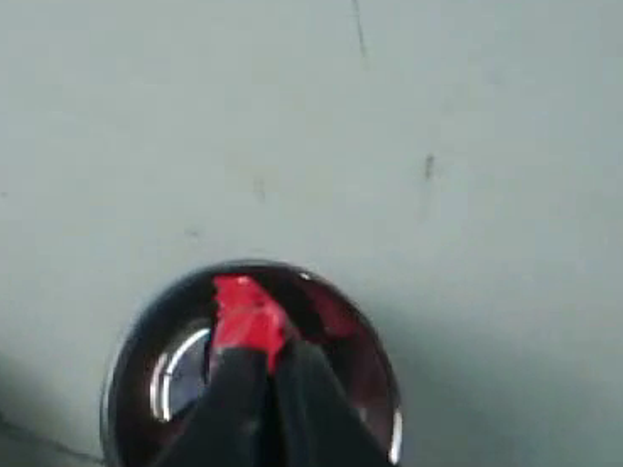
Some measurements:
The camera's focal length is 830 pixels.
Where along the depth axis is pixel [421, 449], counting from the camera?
I'd say 26.5 cm.
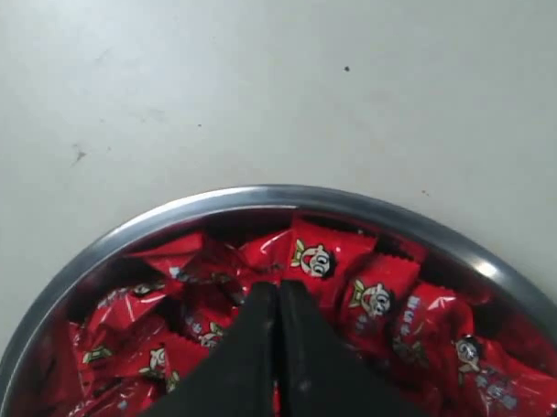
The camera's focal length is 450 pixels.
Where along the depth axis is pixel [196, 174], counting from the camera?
I'd say 19.3 cm.
